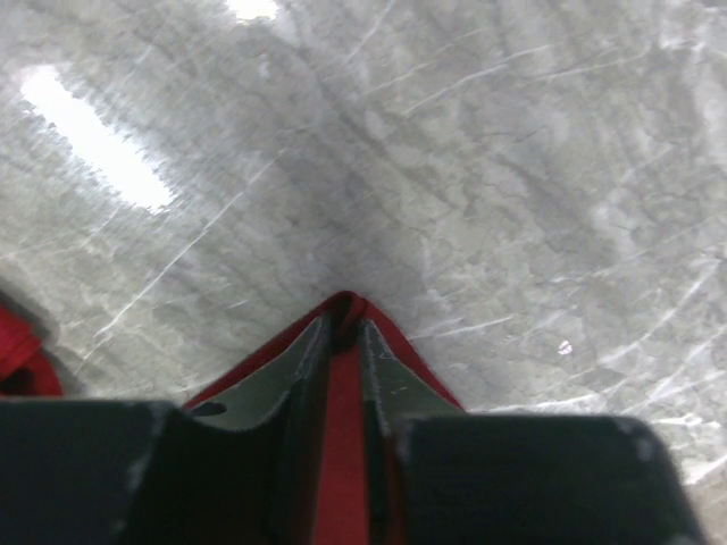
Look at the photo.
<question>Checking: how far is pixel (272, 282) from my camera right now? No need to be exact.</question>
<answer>Roughly 15 cm.</answer>
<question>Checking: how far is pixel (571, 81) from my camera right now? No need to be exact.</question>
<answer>Roughly 14 cm.</answer>
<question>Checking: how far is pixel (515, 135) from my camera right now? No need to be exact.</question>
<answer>Roughly 15 cm.</answer>
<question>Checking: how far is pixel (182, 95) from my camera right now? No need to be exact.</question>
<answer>Roughly 12 cm.</answer>
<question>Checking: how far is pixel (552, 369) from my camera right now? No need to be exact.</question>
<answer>Roughly 19 cm.</answer>
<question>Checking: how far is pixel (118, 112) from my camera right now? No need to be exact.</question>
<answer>Roughly 12 cm.</answer>
